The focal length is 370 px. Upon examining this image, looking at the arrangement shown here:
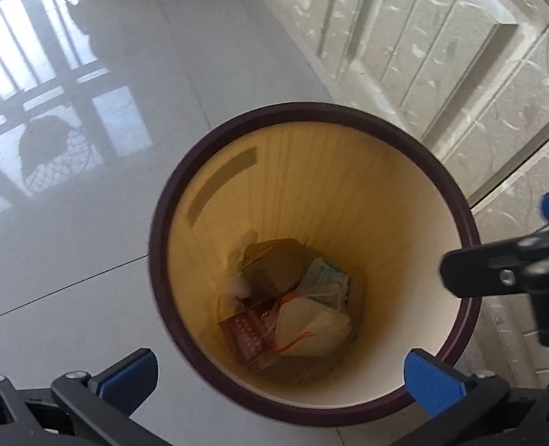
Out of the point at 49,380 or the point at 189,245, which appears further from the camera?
the point at 49,380

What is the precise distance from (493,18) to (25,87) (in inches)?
32.90

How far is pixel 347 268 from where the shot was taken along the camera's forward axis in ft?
1.580

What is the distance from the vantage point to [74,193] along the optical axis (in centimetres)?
54.9

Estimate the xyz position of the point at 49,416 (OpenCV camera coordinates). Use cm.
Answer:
(-6.0, 4.9, 7.6)

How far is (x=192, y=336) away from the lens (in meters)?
0.231

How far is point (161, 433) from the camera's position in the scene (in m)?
0.417

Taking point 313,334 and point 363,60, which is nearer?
point 313,334

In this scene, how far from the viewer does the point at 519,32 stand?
0.232 meters

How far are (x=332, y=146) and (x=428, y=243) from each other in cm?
12.4

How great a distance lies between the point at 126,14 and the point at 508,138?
84.0cm

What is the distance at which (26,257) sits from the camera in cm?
50.0

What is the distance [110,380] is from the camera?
9.7cm

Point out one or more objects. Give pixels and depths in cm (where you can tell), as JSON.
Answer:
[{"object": "waste bin", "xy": [442, 190], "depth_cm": 29.0}, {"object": "clear plastic bag", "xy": [311, 325]}]

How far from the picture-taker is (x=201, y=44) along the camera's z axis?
0.699m

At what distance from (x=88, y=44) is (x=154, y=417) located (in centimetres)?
76.1

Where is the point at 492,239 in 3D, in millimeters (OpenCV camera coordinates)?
(235, 12, 356)

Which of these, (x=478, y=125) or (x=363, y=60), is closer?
(x=478, y=125)
